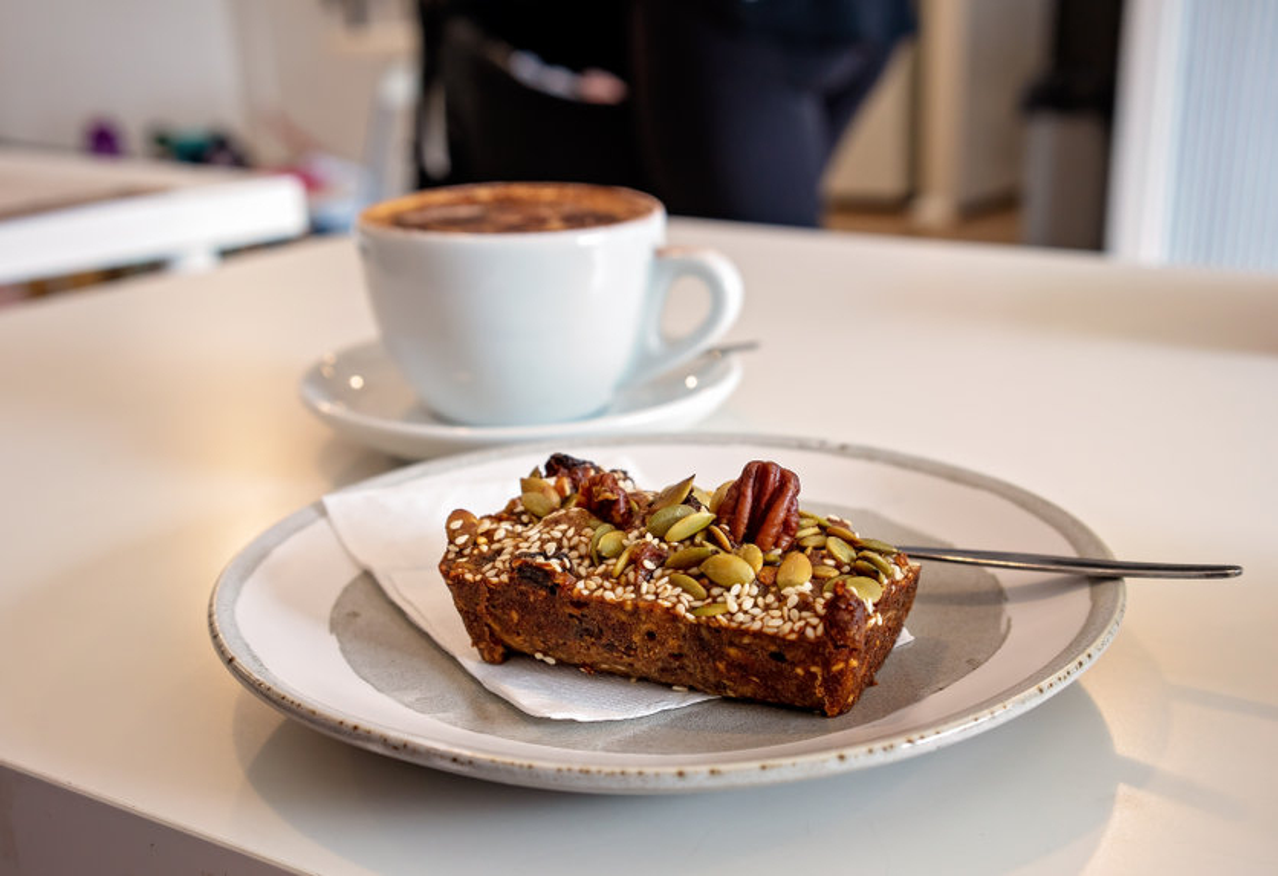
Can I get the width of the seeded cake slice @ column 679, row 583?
Approximately 4.7 cm
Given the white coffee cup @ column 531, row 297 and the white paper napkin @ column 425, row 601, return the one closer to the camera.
The white paper napkin
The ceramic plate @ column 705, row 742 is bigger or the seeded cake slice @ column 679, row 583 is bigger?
The ceramic plate
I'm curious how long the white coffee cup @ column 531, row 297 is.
Approximately 12.0 cm
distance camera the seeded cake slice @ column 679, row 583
Approximately 46.6 cm
